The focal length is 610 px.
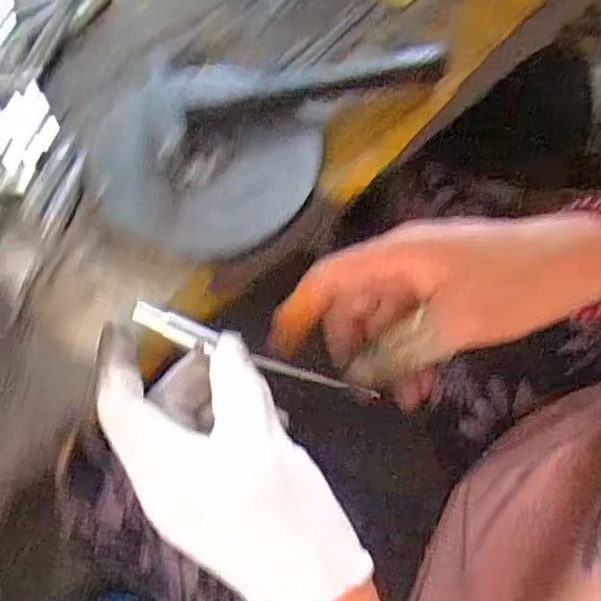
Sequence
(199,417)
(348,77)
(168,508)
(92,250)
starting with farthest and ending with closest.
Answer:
(348,77) > (92,250) > (199,417) > (168,508)

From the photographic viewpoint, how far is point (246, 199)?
13.60 inches

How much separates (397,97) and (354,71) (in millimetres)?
29

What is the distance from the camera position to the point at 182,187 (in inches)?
13.53

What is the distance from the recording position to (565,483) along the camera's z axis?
0.329m

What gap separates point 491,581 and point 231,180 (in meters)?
0.260

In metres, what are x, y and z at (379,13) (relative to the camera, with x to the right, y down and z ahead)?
(0.048, -0.181, 0.414)

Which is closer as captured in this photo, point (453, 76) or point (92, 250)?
point (92, 250)

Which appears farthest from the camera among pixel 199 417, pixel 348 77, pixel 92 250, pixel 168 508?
pixel 348 77

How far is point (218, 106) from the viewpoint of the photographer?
0.358m

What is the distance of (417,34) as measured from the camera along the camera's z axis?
1.322 ft

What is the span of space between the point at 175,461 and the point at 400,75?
258 millimetres

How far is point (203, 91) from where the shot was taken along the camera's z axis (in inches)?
14.19

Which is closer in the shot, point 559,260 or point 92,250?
point 559,260

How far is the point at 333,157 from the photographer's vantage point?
0.367 meters

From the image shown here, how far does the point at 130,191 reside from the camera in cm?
33.9

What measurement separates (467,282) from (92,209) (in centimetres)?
20.1

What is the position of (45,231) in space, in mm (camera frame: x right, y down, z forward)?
(-140, -37, 330)

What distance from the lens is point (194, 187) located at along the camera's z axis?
34.4 cm

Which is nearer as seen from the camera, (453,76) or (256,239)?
(256,239)

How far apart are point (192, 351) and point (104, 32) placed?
244 millimetres

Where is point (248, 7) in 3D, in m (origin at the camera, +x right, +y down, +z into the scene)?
(-0.037, -0.195, 0.429)
